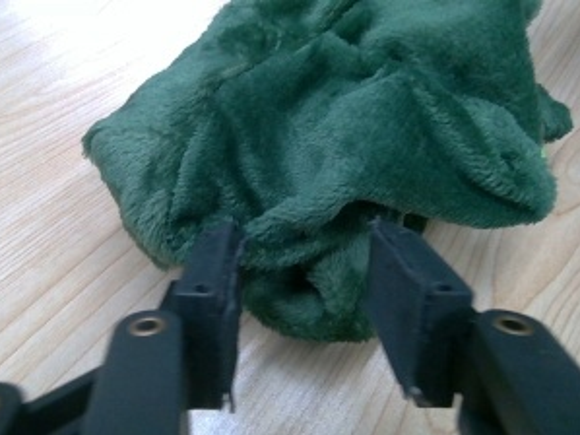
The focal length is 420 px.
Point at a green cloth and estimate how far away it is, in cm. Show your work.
Pixel: (342, 111)
Edges: (101, 169), (547, 169)
Size in the image = 547 - 101 = 446 px
Actual size ≈ 13.0 cm
Distance from the camera = focal length * actual size / size in the image = 420 * 13.0 / 446 = 12.2 cm
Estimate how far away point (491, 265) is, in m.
0.15
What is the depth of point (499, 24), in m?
0.13
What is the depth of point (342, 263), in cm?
12.1
